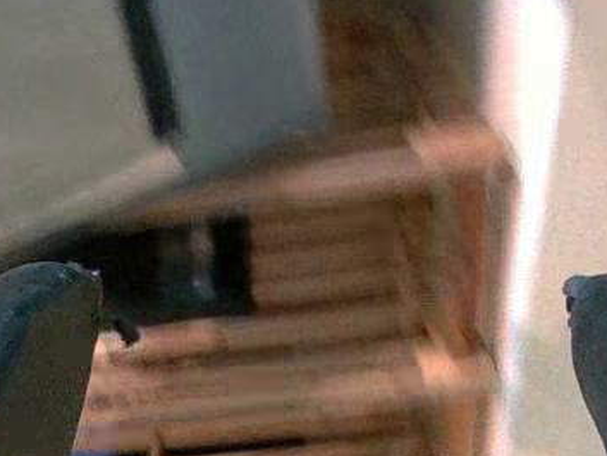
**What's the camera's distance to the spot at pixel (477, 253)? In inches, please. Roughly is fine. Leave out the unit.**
18

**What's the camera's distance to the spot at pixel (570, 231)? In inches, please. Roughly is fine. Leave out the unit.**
16

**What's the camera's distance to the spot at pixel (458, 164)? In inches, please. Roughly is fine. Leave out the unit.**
16

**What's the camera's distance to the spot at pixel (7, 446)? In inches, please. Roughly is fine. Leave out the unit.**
3

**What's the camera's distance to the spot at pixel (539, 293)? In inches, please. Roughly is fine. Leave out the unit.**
17

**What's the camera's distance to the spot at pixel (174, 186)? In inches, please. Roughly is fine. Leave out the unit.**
15

